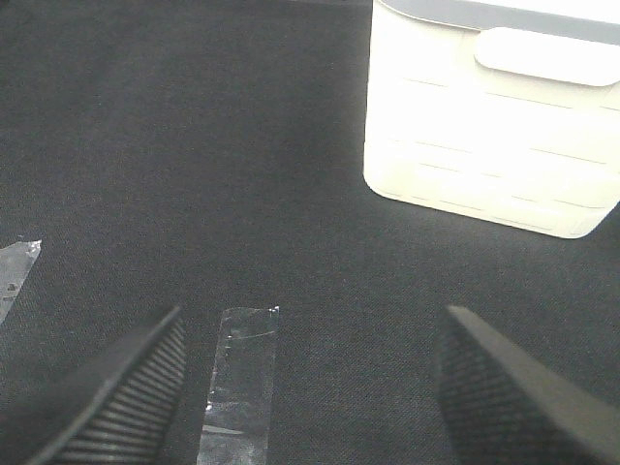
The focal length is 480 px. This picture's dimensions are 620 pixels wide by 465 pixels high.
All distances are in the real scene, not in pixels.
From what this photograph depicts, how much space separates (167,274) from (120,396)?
0.32 metres

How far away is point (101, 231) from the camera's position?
0.42 metres

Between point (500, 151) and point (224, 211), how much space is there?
23.6cm

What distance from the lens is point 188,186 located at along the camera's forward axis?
1.492 feet

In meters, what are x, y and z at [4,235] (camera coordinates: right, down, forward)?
(-0.258, 0.017, 0.414)

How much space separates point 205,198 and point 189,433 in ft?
0.67

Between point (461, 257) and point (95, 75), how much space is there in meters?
0.45

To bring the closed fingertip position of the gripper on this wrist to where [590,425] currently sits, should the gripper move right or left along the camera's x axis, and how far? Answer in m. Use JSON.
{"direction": "right", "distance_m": 0.040}

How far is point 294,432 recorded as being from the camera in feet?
1.05

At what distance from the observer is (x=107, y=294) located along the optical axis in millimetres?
382

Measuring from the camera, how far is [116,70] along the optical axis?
1.847 ft

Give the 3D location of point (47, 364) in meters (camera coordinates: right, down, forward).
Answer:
(-0.185, 0.105, 0.345)

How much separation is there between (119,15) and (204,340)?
0.48m

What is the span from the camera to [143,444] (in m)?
0.09

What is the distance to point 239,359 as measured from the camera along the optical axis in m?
0.35

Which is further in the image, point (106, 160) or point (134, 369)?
point (106, 160)

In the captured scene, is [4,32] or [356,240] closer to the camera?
[356,240]

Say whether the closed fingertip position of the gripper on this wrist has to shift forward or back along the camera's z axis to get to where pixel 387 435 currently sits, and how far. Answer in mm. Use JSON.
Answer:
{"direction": "forward", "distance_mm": 201}

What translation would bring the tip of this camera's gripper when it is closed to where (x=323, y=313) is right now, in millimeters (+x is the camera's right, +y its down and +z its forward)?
(10, 45, 256)

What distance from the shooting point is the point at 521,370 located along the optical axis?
87 mm

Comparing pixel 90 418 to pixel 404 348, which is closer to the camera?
pixel 90 418

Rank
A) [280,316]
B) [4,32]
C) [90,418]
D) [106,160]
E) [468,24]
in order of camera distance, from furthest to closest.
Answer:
[4,32]
[106,160]
[280,316]
[468,24]
[90,418]

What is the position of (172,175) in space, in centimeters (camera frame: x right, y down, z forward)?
(-13.1, -3.8, 46.3)

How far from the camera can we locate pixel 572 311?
38.4 cm

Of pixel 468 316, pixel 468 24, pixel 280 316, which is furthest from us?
pixel 280 316

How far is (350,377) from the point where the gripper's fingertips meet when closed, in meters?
0.24

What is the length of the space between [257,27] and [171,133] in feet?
0.72
